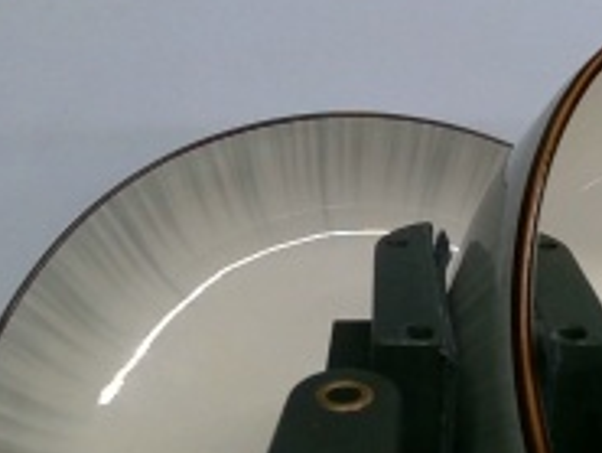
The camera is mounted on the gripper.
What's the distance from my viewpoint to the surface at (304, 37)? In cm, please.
26.4 centimetres.

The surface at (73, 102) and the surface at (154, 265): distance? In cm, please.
7.8 centimetres.

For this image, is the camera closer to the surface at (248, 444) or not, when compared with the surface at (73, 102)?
Yes.

